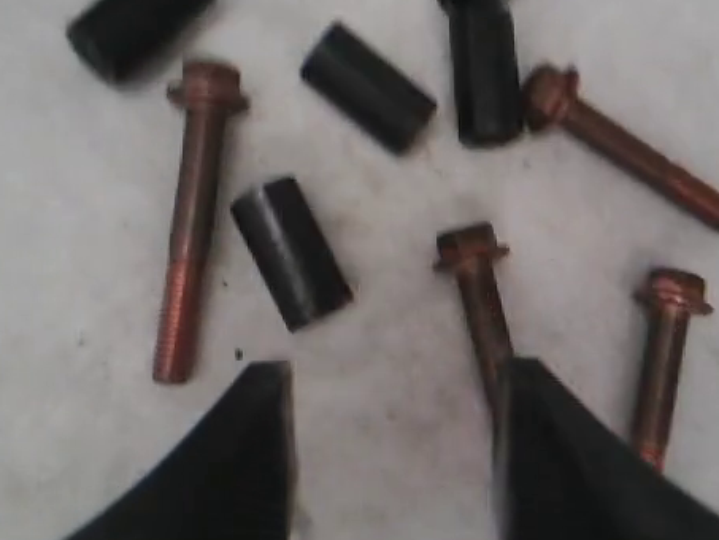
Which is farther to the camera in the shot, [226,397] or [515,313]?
[515,313]

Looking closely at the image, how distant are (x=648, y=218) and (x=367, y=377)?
96mm

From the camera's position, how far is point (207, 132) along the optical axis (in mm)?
190

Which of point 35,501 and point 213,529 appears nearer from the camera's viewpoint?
point 213,529

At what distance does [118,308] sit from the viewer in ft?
0.627

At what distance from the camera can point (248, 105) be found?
0.200 m

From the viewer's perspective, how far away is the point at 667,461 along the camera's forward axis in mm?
220

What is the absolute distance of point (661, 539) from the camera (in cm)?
7.3

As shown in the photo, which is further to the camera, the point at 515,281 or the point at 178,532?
the point at 515,281

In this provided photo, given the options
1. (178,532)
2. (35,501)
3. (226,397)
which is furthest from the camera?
(35,501)

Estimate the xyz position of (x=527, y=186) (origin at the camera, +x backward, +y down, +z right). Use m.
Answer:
(-0.220, -0.024, 0.048)

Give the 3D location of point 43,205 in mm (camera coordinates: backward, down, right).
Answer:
(-189, -16, -75)

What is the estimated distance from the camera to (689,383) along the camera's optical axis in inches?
8.84

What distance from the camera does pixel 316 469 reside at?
0.198m

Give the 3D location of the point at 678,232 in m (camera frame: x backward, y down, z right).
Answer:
(-0.229, -0.011, 0.094)

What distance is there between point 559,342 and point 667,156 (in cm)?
6.7

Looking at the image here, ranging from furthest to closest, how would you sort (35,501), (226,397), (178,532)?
(35,501) → (226,397) → (178,532)

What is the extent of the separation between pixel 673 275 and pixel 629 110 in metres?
0.052

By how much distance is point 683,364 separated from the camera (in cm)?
22.5

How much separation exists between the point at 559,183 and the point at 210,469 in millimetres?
160

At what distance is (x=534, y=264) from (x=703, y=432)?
0.222 feet

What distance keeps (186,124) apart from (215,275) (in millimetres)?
38

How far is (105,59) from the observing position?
0.183 m
